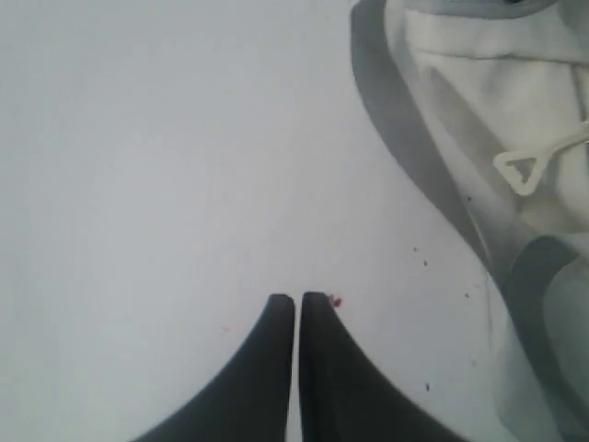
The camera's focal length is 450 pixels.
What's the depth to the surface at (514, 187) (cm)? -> 22.0 cm
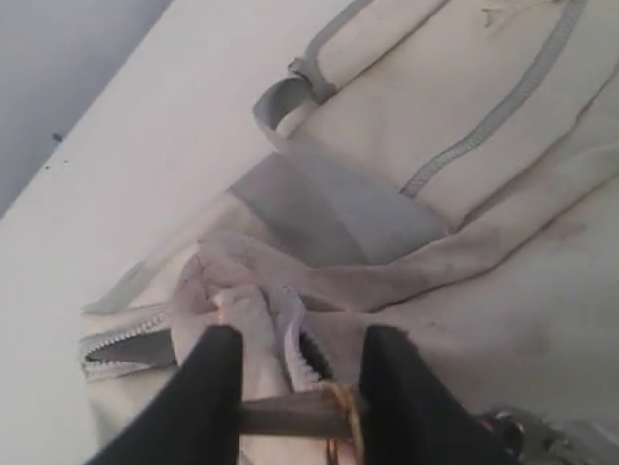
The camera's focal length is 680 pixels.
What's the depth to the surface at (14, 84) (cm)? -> 46.8 cm
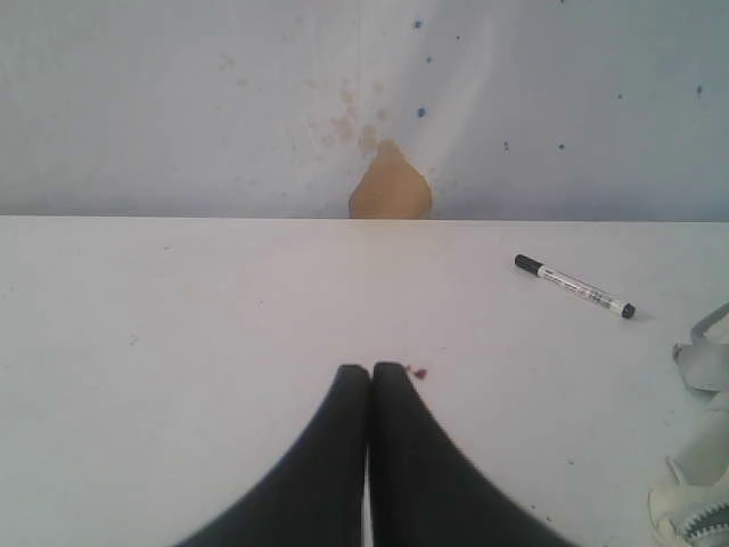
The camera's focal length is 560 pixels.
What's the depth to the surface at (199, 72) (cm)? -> 66.6 cm
